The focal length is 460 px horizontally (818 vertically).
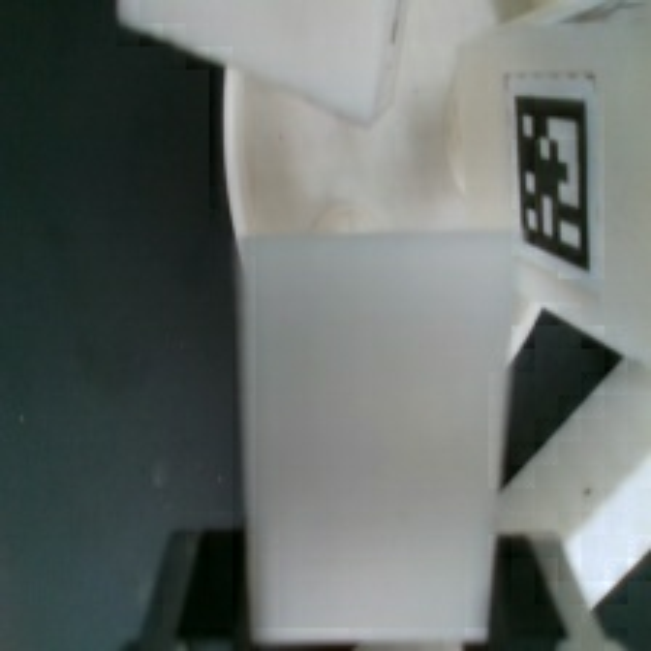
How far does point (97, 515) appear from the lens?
17.9cm

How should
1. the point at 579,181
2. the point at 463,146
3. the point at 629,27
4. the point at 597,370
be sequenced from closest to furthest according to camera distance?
1. the point at 629,27
2. the point at 579,181
3. the point at 463,146
4. the point at 597,370

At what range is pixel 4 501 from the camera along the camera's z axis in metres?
0.176

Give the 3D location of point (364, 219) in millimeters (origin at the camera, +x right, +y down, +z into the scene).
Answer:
(12, -19, 155)

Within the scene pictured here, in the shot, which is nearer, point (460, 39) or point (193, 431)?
point (460, 39)

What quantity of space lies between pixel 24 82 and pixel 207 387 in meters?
0.082

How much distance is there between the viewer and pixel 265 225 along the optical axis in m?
0.145

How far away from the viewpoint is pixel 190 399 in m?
0.172

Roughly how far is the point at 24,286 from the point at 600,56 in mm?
175

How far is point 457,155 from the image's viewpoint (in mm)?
151

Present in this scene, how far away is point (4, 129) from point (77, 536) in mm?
88

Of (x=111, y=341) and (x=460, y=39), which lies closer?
(x=460, y=39)

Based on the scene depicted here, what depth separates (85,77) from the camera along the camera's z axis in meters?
0.149

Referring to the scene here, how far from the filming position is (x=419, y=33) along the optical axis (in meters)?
0.144

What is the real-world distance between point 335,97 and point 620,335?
6.7 centimetres

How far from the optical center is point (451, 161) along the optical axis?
0.497 ft

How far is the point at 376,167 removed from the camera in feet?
0.495

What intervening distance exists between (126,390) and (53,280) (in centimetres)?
3.2

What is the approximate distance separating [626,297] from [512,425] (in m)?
0.096

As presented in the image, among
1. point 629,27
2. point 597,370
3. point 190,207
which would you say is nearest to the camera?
point 629,27

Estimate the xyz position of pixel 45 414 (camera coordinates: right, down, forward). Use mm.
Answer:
(-105, 20, 170)

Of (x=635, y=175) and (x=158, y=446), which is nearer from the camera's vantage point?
(x=635, y=175)

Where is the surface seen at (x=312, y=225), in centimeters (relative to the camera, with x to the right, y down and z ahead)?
(-0.6, -1.8, 15.3)
